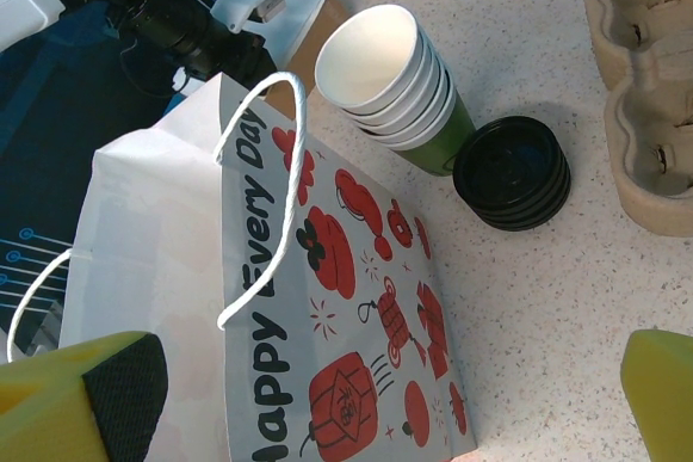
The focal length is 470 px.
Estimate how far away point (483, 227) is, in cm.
43.2
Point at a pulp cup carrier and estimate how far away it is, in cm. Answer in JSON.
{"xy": [680, 81], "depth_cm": 30.0}
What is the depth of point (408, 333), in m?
0.320
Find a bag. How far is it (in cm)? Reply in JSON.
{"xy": [298, 283], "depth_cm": 23.3}
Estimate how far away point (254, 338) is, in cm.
19.6
